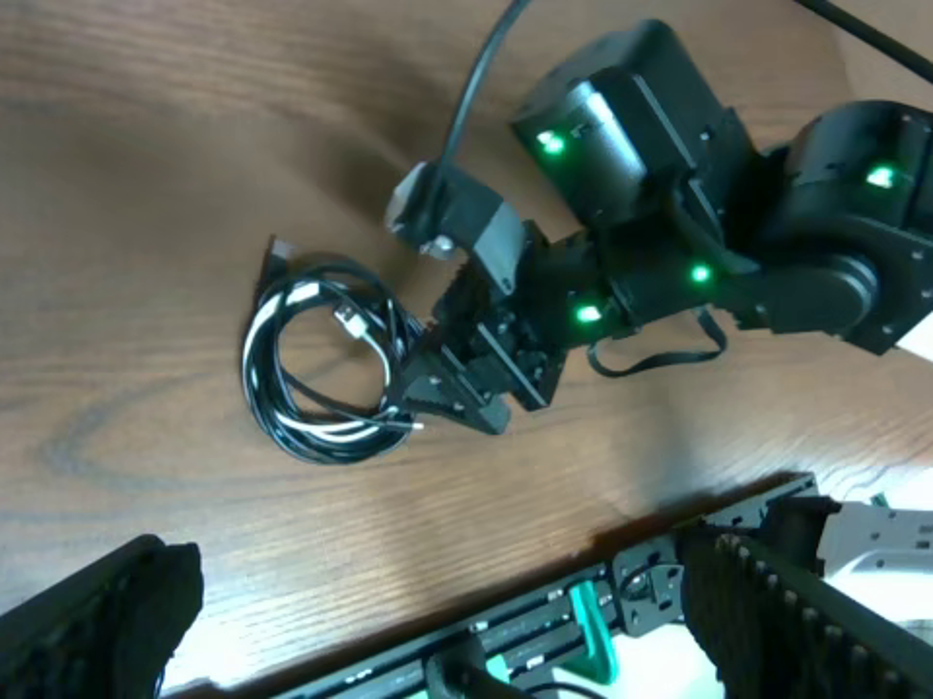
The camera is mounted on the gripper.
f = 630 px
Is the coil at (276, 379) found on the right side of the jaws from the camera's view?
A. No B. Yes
A
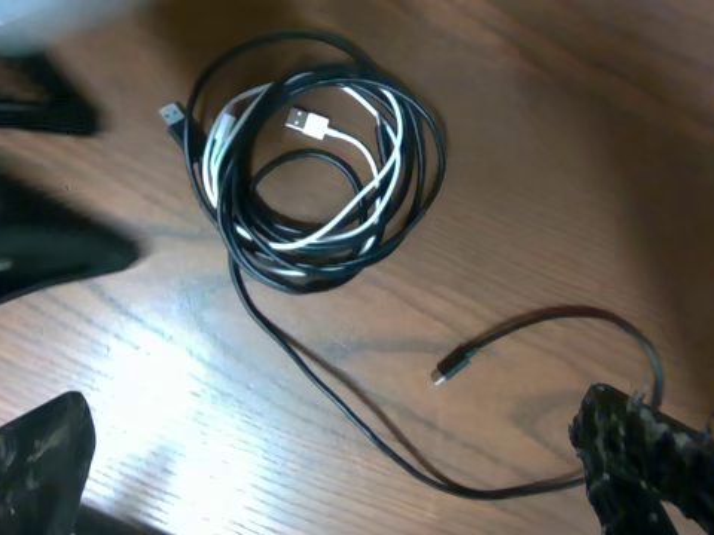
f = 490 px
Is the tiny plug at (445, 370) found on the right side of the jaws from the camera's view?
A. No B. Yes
B
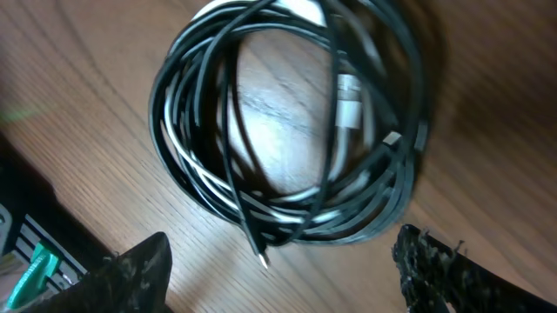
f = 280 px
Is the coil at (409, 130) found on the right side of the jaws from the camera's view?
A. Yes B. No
A
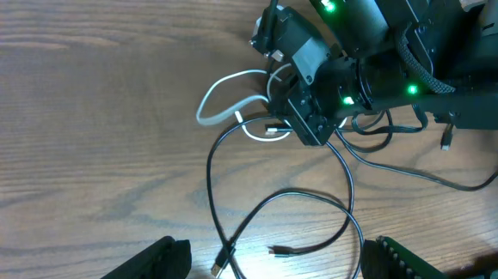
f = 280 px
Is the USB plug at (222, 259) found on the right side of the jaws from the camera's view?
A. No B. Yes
A
